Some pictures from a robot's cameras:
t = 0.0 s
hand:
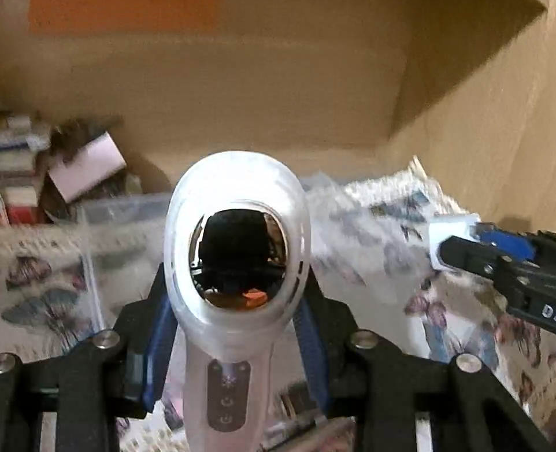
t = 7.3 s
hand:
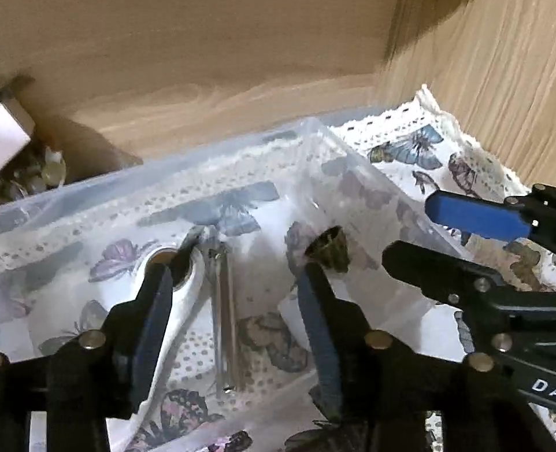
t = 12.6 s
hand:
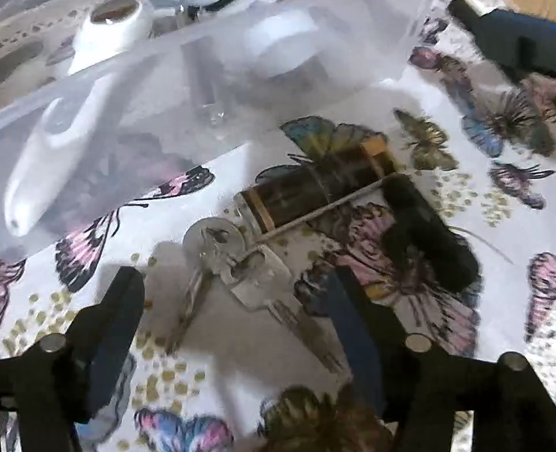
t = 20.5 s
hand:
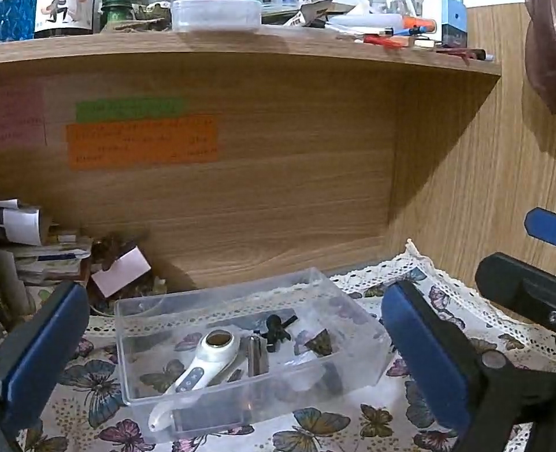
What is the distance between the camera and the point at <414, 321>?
The point at <414, 321> sits about 9.5 cm away.
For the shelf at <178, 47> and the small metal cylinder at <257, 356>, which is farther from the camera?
I'd go with the small metal cylinder.
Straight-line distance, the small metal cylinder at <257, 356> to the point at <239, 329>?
Straight line: 6.1 cm.
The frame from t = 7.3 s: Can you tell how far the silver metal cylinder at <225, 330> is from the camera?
Somewhere near 21.9 cm.
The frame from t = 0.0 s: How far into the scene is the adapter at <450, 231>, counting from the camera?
Depth: 21.6 cm.
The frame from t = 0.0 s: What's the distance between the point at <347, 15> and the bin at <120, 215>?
approx 37.4 cm
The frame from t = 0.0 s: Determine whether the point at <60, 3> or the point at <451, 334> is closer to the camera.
Should be the point at <60, 3>.
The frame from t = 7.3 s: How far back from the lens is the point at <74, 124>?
27.0 cm or so.
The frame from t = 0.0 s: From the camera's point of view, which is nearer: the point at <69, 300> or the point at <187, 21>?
The point at <69, 300> is the nearer one.
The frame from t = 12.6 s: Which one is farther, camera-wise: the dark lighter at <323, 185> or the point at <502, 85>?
The point at <502, 85> is further.
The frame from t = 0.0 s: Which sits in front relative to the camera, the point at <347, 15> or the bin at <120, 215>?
The bin at <120, 215> is nearer the lens.
